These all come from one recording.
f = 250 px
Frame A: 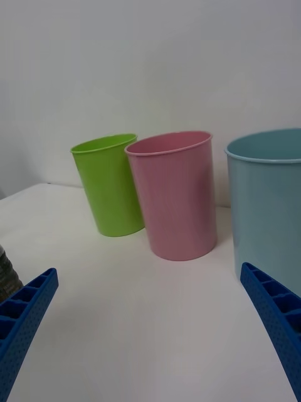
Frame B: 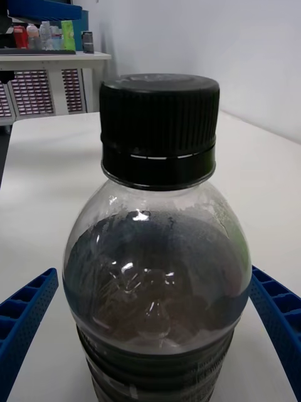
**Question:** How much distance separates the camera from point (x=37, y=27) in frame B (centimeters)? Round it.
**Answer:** 137

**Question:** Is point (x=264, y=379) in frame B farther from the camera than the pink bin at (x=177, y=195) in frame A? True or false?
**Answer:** false

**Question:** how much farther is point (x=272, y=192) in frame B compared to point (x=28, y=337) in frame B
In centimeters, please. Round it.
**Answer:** 27

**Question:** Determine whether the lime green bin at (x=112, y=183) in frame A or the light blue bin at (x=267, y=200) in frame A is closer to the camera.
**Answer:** light blue bin

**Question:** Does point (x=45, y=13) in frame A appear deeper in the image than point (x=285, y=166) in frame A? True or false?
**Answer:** true

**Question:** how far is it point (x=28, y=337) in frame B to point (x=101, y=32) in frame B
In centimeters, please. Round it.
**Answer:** 214

